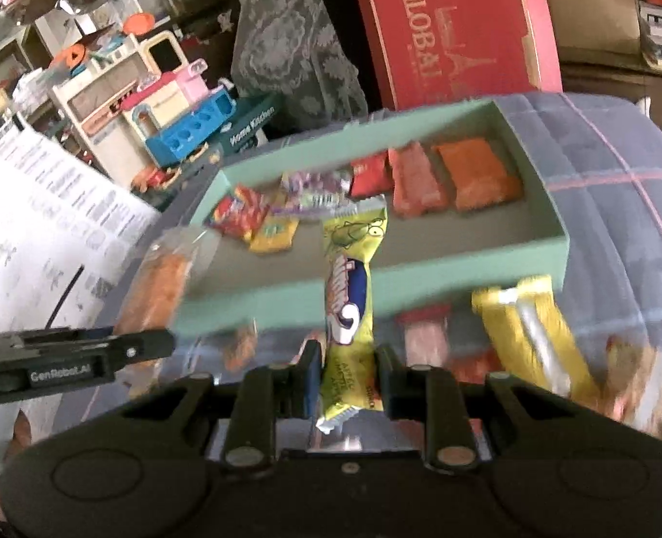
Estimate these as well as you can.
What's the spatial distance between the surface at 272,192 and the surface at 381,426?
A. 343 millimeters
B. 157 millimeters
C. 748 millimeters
A
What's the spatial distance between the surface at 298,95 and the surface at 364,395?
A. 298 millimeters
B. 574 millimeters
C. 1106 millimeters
C
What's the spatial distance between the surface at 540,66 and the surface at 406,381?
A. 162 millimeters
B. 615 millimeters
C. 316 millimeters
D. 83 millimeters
B
